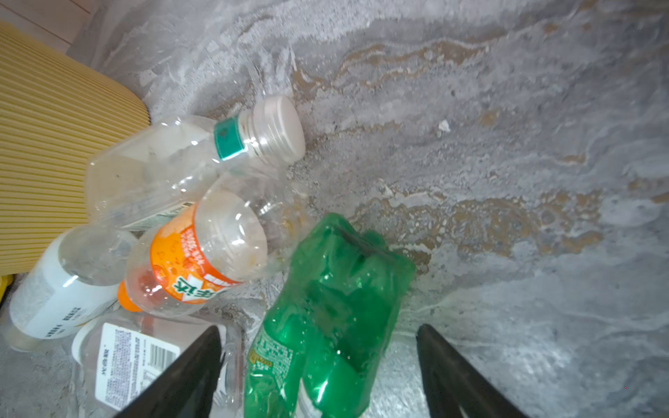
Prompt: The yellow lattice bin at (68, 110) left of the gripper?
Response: Yep

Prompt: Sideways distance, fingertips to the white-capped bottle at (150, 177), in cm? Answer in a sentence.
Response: The left/right gap between the gripper fingers and the white-capped bottle at (150, 177) measures 11.6 centimeters to the left.

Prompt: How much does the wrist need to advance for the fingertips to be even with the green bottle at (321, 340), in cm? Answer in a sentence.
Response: To be level with the green bottle at (321, 340), the gripper must still advance 0.7 centimeters.

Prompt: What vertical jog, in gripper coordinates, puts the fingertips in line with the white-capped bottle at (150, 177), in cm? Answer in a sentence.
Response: The gripper's vertical error to the white-capped bottle at (150, 177), expressed in its own frame, is 3.4 centimeters up.

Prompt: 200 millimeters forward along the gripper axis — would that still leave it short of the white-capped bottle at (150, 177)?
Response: Nope

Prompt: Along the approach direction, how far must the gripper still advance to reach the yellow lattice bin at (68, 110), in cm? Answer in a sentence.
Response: To be level with the yellow lattice bin at (68, 110), the gripper must still advance 15.0 centimeters.

